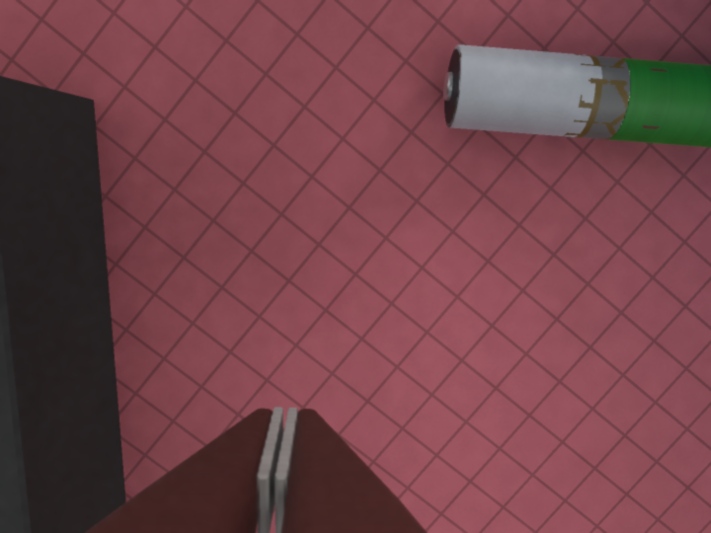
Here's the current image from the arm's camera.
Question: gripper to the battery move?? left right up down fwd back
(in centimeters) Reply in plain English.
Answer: Go 6.3cm right, 6.6cm up and 2.3cm forward.

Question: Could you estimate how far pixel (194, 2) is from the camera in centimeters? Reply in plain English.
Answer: It's about 15.5cm away.

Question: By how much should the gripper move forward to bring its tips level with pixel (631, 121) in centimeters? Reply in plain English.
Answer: That'd be 2.5cm.

